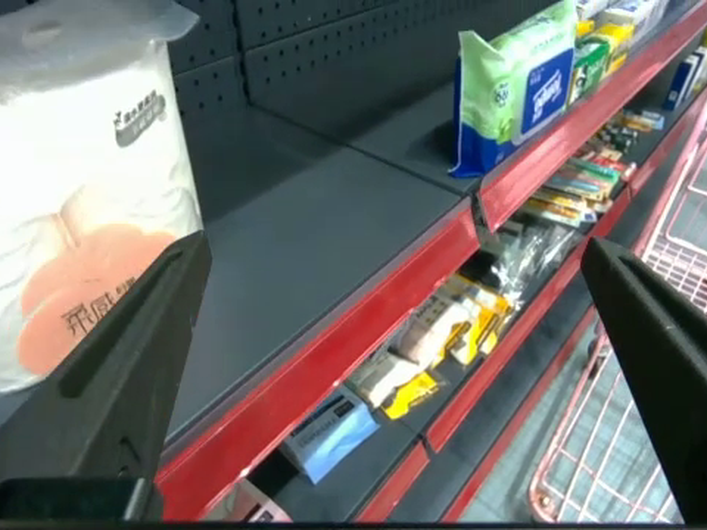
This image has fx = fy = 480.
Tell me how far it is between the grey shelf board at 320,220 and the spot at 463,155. 146 mm.
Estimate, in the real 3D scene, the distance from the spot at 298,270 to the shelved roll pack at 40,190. 163 mm.
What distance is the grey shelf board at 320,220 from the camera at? 391 mm.
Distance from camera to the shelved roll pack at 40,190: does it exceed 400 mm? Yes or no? No.
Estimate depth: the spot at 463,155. 433 mm.
